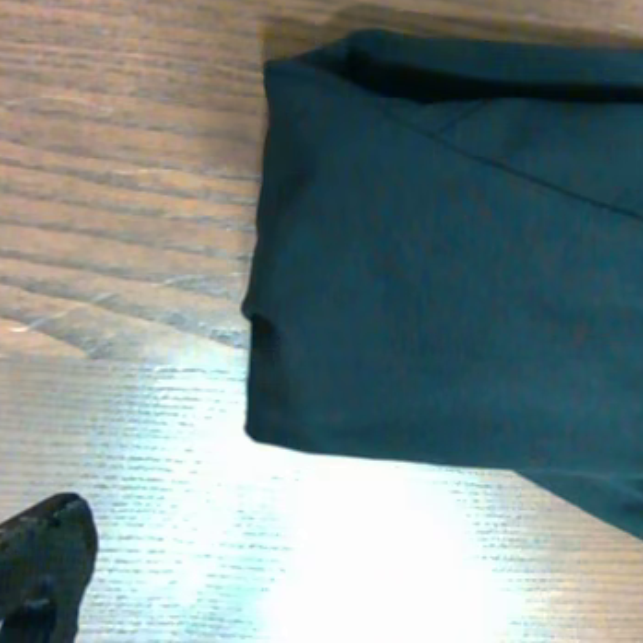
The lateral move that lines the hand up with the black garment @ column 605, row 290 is 8.9 cm to the right.
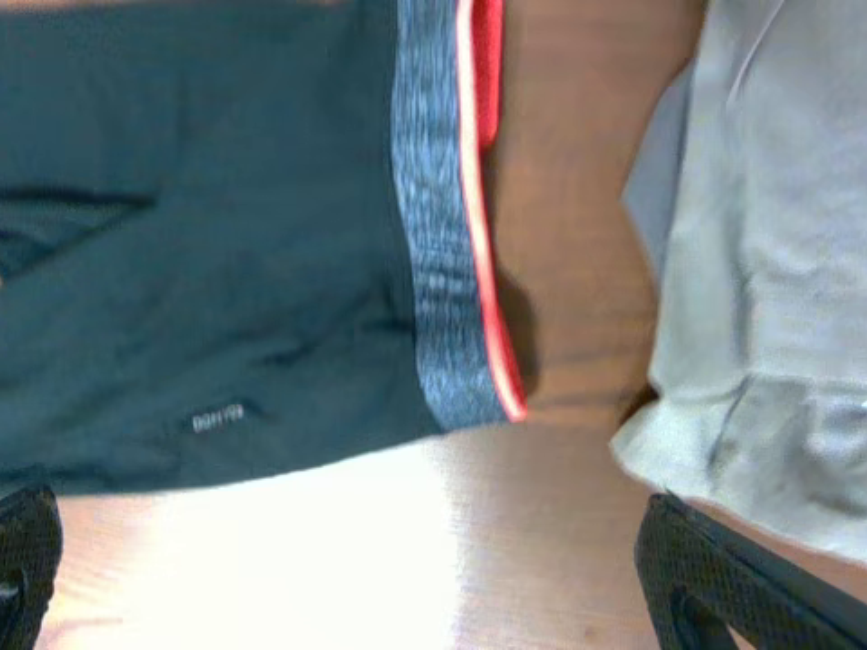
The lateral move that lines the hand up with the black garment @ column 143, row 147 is 13.6 cm to the left.
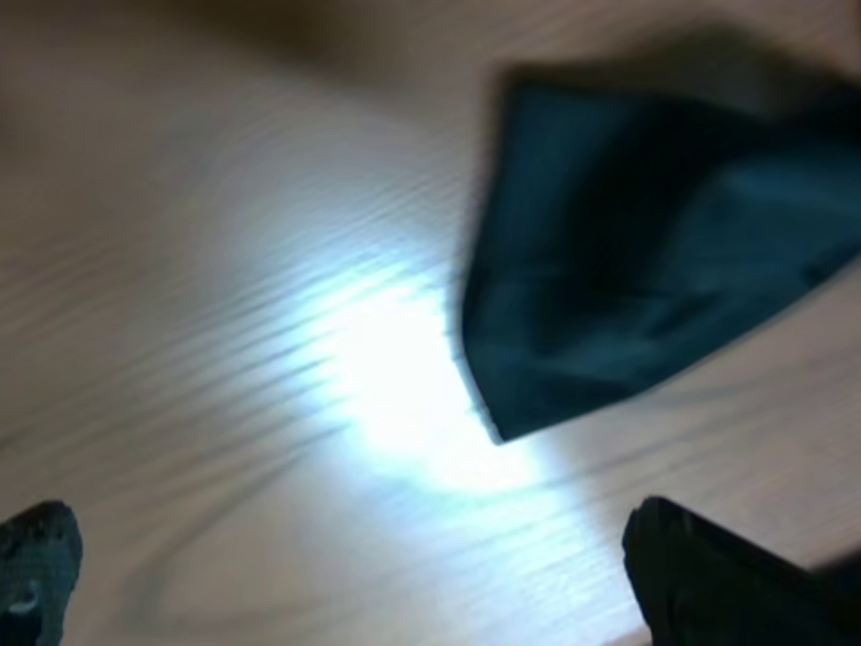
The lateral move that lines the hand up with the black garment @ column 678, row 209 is 10.1 cm to the right.
